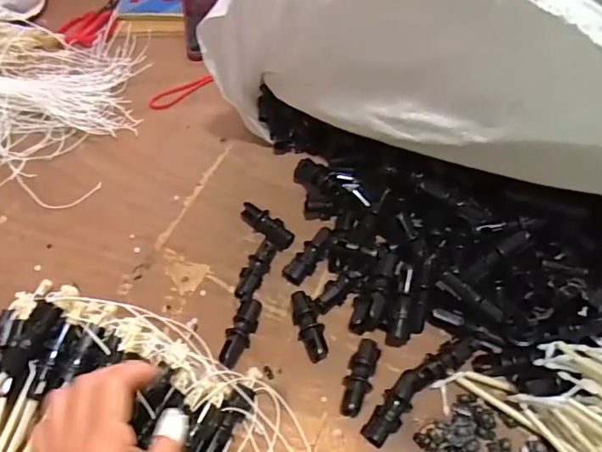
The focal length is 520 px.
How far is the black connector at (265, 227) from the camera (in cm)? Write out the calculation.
Endpoints: (243, 204), (291, 244)
Real size ≈ 6.7 cm
Apparent size = √((291 - 243)² + (244 - 204)²) = 62 px
Distance from the camera = focal length × real size / apparent size = 520 × 6.7 / 62 = 56.2 cm
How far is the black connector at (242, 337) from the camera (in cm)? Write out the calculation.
Endpoints: (254, 298), (224, 366)
Real size ≈ 6.9 cm
Apparent size = √((254 - 224)² + (366 - 298)²) = 74 px
Distance from the camera = focal length × real size / apparent size = 520 × 6.9 / 74 = 48.5 cm
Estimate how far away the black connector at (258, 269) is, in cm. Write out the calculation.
Endpoints: (269, 242), (237, 298)
Real size ≈ 6.5 cm
Apparent size = √((269 - 237)² + (298 - 242)²) = 64 px
Distance from the camera = focal length × real size / apparent size = 520 × 6.5 / 64 = 52.8 cm
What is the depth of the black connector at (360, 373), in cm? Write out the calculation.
Endpoints: (370, 338), (349, 417)
Real size ≈ 7.1 cm
Apparent size = √((370 - 349)² + (417 - 338)²) = 82 px
Distance from the camera = focal length × real size / apparent size = 520 × 7.1 / 82 = 45.0 cm
